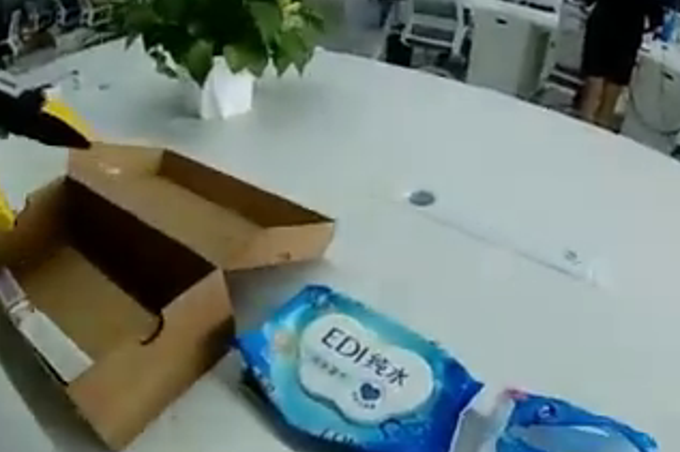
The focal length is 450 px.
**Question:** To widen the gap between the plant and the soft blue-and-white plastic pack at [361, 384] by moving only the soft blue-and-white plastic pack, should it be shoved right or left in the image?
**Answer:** right

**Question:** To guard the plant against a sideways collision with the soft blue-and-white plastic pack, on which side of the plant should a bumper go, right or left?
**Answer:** right

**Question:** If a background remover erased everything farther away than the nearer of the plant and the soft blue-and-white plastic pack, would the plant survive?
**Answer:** no

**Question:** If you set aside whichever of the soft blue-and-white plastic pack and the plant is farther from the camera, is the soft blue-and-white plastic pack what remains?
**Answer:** yes

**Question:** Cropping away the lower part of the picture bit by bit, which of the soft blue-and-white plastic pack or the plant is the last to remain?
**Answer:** the plant

